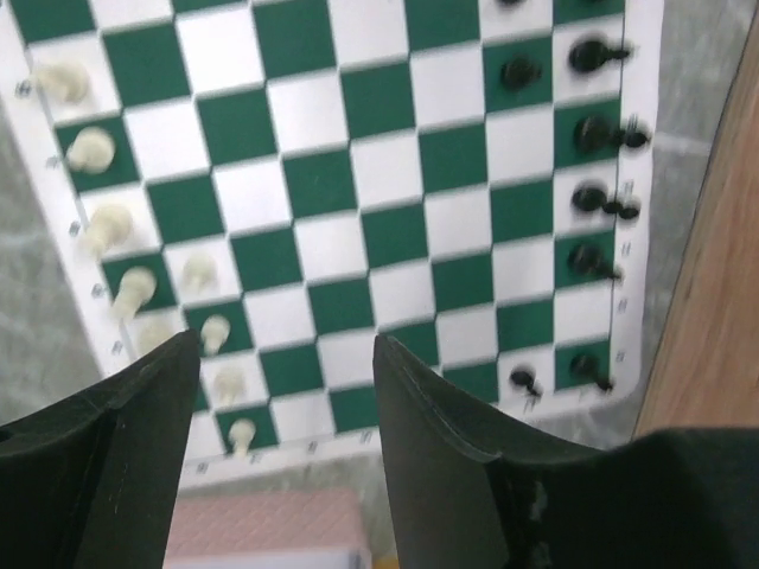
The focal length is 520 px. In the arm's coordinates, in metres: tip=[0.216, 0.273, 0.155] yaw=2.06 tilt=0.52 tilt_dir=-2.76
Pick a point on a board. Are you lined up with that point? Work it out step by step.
Board: at (333, 160)
Going straight down, the gripper lands at: (278, 225)
Gap right in the image ≈ 0.031 m
Gap up in the image ≈ 0.035 m
Image right, in the arm's axes = (cos(yaw), sin(yaw)) = (cos(2.06), sin(2.06)) = (-0.470, 0.883)
Image up, in the arm's axes = (-sin(yaw), cos(yaw)) = (-0.883, -0.470)
Move = gap right × image right + gap up × image up = 0.031 × (-0.470, 0.883) + 0.035 × (-0.883, -0.470) = (-0.045, 0.011) m
Goal = tip + move = (0.216, 0.273) + (-0.045, 0.011) = (0.171, 0.284) m
Distance to move = √((-0.045)² + 0.011²) = 0.046 m
Lined up (within 0.02 m)? 0.046 ≥ 0.02, so no
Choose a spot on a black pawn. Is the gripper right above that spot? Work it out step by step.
Black pawn: at (518, 71)
Going straight down, the gripper lands at: (278, 225)
Gap right in the image ≈ 0.125 m
Gap up in the image ≈ 0.079 m
Image right, in the arm's axes = (cos(yaw), sin(yaw)) = (cos(2.06), sin(2.06)) = (-0.470, 0.883)
Image up, in the arm's axes = (-sin(yaw), cos(yaw)) = (-0.883, -0.470)
Move = gap right × image right + gap up × image up = 0.125 × (-0.470, 0.883) + 0.079 × (-0.883, -0.470) = (-0.129, 0.073) m
Goal = tip + move = (0.216, 0.273) + (-0.129, 0.073) = (0.087, 0.346) m
Distance to move = √((-0.129)² + 0.073²) = 0.148 m
Lined up (within 0.02 m)? 0.148 ≥ 0.02, so no
